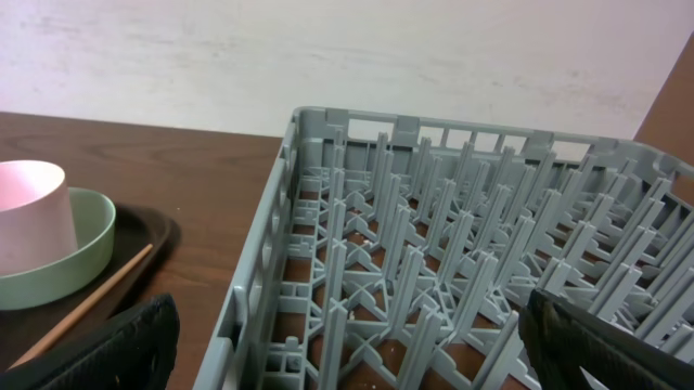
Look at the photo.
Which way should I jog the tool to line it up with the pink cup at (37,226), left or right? Hmm, left.
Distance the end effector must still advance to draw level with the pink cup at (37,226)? Looks like 14.2 centimetres.
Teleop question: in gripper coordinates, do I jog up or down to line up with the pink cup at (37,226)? It's down in the gripper's frame.
